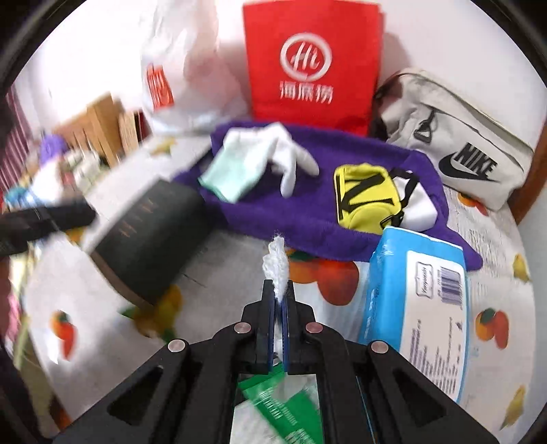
What distance is pixel <295, 218> from the camera at?
[A] 0.043 metres
[B] 0.071 metres
[C] 0.117 metres
[D] 0.193 metres
[D] 0.193 metres

Pixel <295, 330> — depth?
[A] 0.418 metres
[B] 0.239 metres
[C] 0.079 metres
[D] 0.137 metres
[C] 0.079 metres

Does the camera see pixel <195, 340> from a shorter distance than pixel <410, 302>?
[A] No
[B] Yes
[A] No

Pixel <210, 335> nearer to the lens than pixel <179, 110>?
[A] Yes
[B] No
[A] Yes

